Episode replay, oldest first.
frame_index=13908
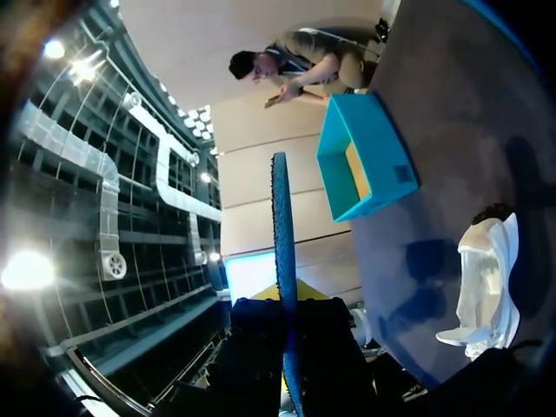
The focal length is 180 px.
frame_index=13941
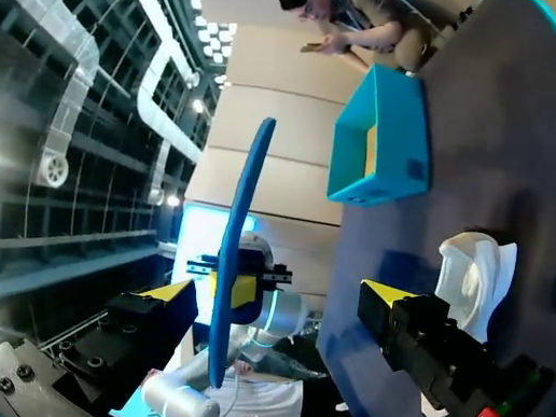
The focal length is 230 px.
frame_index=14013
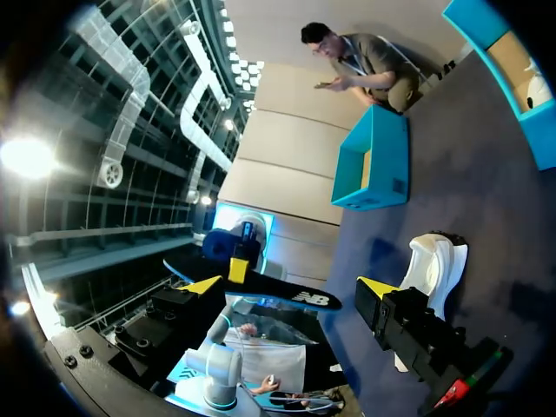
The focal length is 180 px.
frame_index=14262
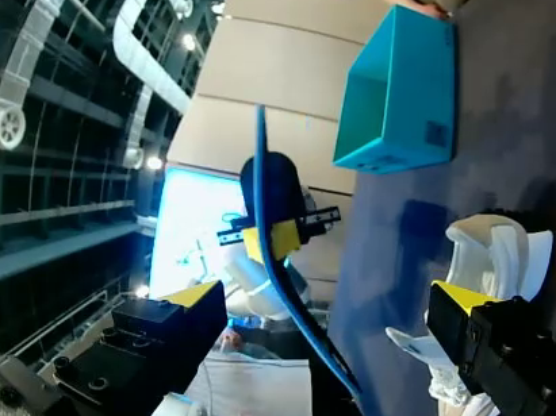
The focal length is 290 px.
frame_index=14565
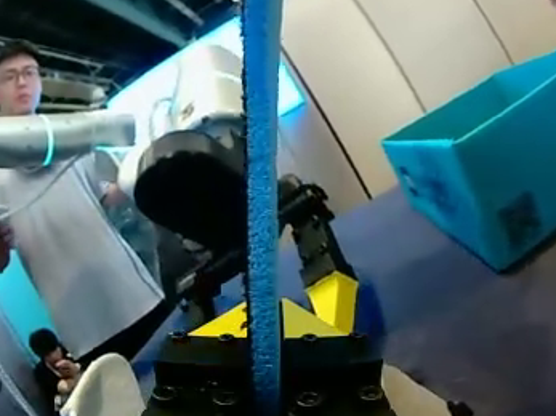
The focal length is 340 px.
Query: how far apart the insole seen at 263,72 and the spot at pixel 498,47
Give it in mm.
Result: About 2510 millimetres apart.
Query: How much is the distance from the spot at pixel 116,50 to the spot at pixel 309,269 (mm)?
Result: Just about 6898 millimetres.
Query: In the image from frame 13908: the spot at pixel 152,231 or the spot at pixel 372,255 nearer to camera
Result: I'd say the spot at pixel 372,255.
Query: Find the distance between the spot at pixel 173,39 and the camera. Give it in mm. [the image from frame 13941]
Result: The spot at pixel 173,39 sits about 4103 millimetres away.
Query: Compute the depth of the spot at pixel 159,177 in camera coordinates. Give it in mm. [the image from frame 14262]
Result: Estimated at 6297 millimetres.
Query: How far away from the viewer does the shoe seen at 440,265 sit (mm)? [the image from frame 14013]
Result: Somewhere near 213 millimetres.
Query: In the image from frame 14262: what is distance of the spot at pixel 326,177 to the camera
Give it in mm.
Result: 2128 millimetres, roughly.
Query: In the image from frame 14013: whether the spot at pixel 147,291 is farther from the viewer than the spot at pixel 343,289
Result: Yes.
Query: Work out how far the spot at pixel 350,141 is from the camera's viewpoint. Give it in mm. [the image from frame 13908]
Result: Close to 667 millimetres.
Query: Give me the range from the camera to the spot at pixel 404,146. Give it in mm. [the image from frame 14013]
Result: Approximately 464 millimetres.
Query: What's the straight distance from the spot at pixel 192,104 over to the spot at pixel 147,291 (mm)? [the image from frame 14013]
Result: Close to 6080 millimetres.
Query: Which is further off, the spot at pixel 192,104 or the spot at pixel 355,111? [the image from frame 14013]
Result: the spot at pixel 192,104
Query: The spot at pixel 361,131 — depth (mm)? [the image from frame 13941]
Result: Close to 787 millimetres.
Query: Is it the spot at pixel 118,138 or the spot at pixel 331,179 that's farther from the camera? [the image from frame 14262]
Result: The spot at pixel 118,138.
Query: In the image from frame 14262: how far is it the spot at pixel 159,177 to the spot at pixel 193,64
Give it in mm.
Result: It comes to 2741 millimetres.
